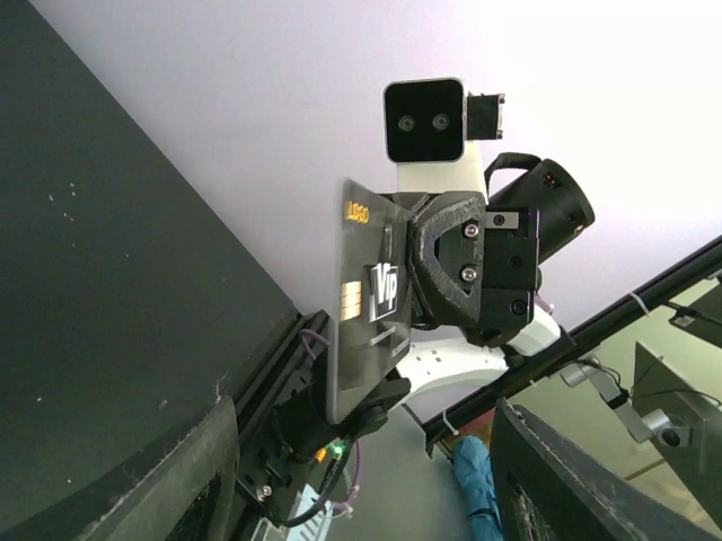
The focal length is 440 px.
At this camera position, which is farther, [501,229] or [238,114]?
[238,114]

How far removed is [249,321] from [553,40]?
21.95 inches

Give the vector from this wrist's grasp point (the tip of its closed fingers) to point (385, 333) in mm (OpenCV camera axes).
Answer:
(7, -14, 49)

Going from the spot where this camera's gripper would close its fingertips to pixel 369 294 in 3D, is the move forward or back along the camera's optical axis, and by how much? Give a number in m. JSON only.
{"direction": "forward", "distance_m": 0.033}

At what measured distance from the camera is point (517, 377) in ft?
2.028

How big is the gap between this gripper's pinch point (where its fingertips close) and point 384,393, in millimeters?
322

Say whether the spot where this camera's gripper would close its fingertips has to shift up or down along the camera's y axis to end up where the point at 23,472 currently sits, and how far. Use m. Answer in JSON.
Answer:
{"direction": "down", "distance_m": 0.089}

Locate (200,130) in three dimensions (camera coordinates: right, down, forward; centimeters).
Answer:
(-26.1, -23.1, 70.9)

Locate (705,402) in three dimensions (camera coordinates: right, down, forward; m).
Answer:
(0.559, 0.210, 0.710)

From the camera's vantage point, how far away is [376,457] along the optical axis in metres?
0.606

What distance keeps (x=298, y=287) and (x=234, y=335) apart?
9.72 inches

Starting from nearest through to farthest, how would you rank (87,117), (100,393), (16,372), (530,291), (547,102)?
(530,291)
(16,372)
(100,393)
(87,117)
(547,102)

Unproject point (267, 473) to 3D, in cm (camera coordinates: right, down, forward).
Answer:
(-8.8, 18.8, 41.2)

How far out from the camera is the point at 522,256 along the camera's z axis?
0.747ft

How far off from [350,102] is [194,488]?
2.211 ft

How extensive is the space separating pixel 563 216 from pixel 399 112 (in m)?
0.132

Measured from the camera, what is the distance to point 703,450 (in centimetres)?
72.9

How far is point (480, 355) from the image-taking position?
0.530m

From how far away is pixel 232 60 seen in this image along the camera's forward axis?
0.674 metres

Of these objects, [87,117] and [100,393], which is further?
[87,117]

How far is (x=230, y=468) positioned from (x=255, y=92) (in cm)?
70.2

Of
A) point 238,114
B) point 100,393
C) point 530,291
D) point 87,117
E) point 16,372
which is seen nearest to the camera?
point 530,291

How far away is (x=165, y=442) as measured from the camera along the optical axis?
0.227 ft

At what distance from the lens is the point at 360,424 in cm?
40.9

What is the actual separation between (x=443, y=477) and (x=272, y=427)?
0.410 meters

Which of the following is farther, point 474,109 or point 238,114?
point 238,114

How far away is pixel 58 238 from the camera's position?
0.400 metres
